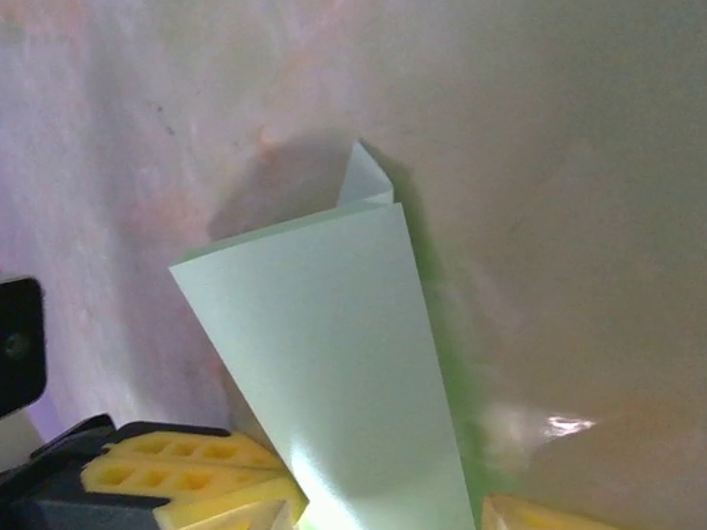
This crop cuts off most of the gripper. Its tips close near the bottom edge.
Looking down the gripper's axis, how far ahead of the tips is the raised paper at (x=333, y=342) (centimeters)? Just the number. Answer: 2
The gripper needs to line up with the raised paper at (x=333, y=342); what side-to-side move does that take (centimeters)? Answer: left by 1
